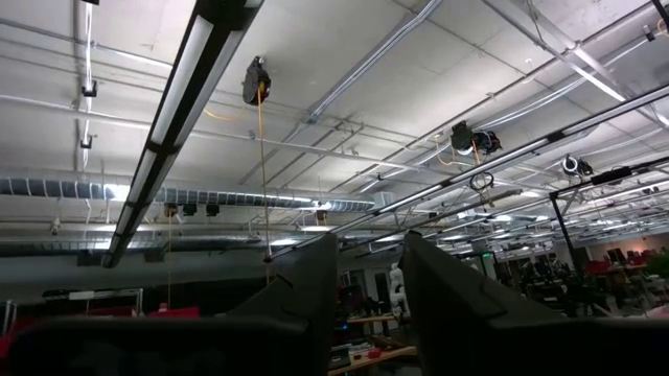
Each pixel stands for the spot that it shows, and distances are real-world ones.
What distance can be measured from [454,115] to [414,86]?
30.96 inches

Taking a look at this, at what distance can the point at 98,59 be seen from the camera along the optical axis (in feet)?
7.518

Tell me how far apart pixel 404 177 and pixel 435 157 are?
632 millimetres

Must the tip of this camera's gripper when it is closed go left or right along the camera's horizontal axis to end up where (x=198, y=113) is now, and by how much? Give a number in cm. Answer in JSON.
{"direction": "left", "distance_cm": 76.6}

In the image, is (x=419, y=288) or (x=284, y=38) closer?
(x=419, y=288)

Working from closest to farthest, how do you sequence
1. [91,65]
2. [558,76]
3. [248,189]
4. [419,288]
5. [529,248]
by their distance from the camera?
[419,288] → [91,65] → [558,76] → [248,189] → [529,248]

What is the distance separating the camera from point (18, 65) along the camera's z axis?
2.249 metres

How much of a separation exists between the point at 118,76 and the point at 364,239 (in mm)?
4018

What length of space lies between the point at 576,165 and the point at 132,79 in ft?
17.384

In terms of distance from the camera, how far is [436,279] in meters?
0.077

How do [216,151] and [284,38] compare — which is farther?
[216,151]

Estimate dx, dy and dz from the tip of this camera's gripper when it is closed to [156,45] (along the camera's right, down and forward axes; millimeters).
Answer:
(-1218, -992, 2142)

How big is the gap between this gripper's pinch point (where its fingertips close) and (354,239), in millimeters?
5484

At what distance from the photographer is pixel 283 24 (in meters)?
2.311

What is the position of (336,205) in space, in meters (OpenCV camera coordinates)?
(0.000, 0.223, 5.072)

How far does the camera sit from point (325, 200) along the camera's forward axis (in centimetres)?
496.9

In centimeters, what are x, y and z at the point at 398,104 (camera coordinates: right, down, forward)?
(62.4, -85.0, 336.6)

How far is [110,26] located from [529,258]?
18.447ft

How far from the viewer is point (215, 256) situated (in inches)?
216.49

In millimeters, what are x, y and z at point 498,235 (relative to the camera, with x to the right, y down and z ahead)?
(2664, 744, 5537)

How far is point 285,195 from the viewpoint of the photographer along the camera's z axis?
4.735 meters

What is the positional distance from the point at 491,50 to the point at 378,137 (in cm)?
149.3

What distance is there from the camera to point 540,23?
7.618 ft

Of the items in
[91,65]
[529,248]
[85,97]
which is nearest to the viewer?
[91,65]

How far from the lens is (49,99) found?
2565 mm

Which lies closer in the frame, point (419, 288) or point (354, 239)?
point (419, 288)

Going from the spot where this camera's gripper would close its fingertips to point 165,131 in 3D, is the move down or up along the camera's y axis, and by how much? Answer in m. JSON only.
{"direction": "up", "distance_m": 0.366}
